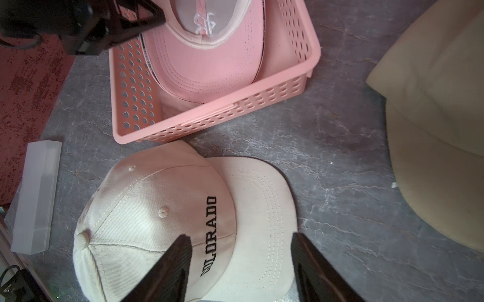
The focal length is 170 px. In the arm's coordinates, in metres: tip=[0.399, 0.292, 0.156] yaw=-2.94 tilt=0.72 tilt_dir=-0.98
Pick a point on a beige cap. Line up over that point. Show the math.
Beige cap: at (427, 76)
Spot straight below the gripper: (271, 210)
Gap right in the image ≈ 0.149 m
Gap up in the image ≈ 0.122 m
Image right, in the arm's axes = (cos(yaw), sin(yaw)) = (cos(-2.94), sin(-2.94)) = (-0.980, -0.200)
Image up, in the arm's axes = (-sin(yaw), cos(yaw)) = (0.200, -0.980)
Move = gap right * image right + gap up * image up = 0.149 * (-0.980, -0.200) + 0.122 * (0.200, -0.980) = (-0.122, -0.149) m
New position = tip + move = (0.399, 0.292) + (-0.122, -0.149) = (0.277, 0.143) m
Distance to move = sqrt((-0.122)^2 + (-0.149)^2) = 0.193 m
Lined up before moving (within 0.02 m)? 0.193 >= 0.02, so no
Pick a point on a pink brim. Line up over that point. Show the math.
Pink brim: at (197, 74)
Spot straight below the gripper: (271, 210)
Gap right in the image ≈ -0.108 m
Gap up in the image ≈ 0.186 m
Image right, in the arm's axes = (cos(yaw), sin(yaw)) = (cos(-2.94), sin(-2.94)) = (-0.980, -0.200)
Image up, in the arm's axes = (-sin(yaw), cos(yaw)) = (0.200, -0.980)
Move = gap right * image right + gap up * image up = -0.108 * (-0.980, -0.200) + 0.186 * (0.200, -0.980) = (0.143, -0.161) m
New position = tip + move = (0.399, 0.292) + (0.143, -0.161) = (0.542, 0.131) m
Distance to move = sqrt(0.143^2 + (-0.161)^2) = 0.215 m
Lined up before moving (within 0.02 m)? 0.215 >= 0.02, so no
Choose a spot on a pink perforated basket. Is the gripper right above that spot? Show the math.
Pink perforated basket: at (145, 117)
Spot straight below the gripper: (271, 210)
Gap right in the image ≈ -0.187 m
Gap up in the image ≈ 0.123 m
Image right, in the arm's axes = (cos(yaw), sin(yaw)) = (cos(-2.94), sin(-2.94)) = (-0.980, -0.200)
Image up, in the arm's axes = (-sin(yaw), cos(yaw)) = (0.200, -0.980)
Move = gap right * image right + gap up * image up = -0.187 * (-0.980, -0.200) + 0.123 * (0.200, -0.980) = (0.208, -0.083) m
New position = tip + move = (0.399, 0.292) + (0.208, -0.083) = (0.607, 0.209) m
Distance to move = sqrt(0.208^2 + (-0.083)^2) = 0.224 m
Lined up (within 0.02 m)? 0.224 >= 0.02, so no
